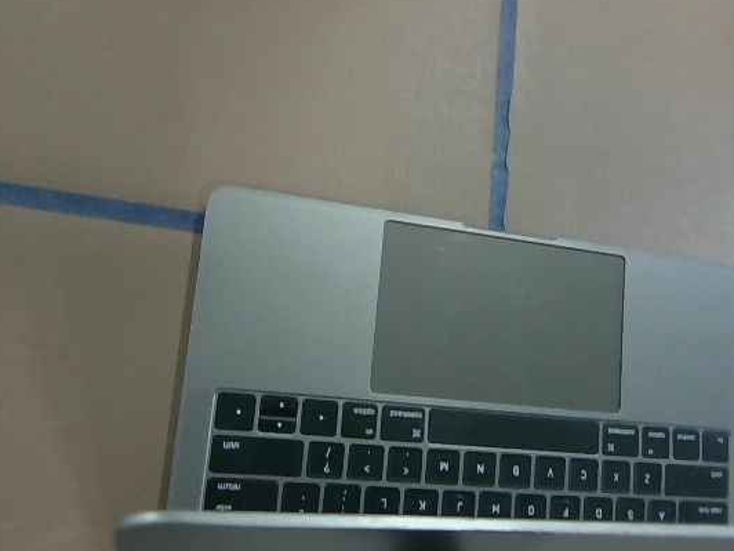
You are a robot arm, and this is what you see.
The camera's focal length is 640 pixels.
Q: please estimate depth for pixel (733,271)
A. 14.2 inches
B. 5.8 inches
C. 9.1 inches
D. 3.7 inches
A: A
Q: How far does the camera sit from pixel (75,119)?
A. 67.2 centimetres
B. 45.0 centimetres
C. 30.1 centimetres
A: C
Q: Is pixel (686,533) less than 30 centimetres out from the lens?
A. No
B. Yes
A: B
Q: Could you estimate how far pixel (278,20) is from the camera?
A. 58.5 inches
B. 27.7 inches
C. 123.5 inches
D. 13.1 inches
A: D
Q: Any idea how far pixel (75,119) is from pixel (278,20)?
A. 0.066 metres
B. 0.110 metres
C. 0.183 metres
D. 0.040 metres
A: B
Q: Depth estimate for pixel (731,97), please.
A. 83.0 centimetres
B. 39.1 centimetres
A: B
